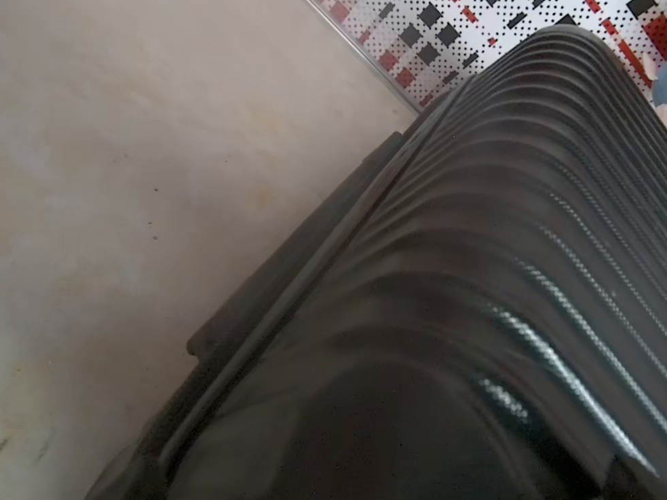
What's the range from the camera to point 99,230?
About 10.9 inches from the camera.
Say the depth of point 254,121.
Around 14.8 inches.
How long would a straight line from point 243,40 to point 83,216 be?
I'd say 8.3 inches.
